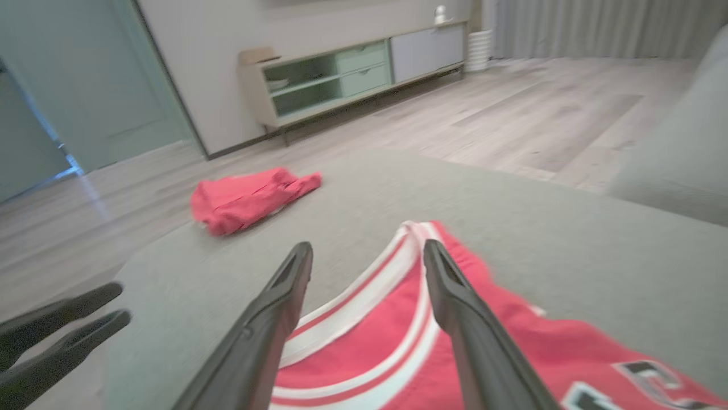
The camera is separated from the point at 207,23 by 1.63 m.
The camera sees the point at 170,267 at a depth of 0.33 m.
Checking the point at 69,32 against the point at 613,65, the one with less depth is the point at 69,32.
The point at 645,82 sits 1.74 m from the camera.
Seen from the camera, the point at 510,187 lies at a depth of 0.32 m.
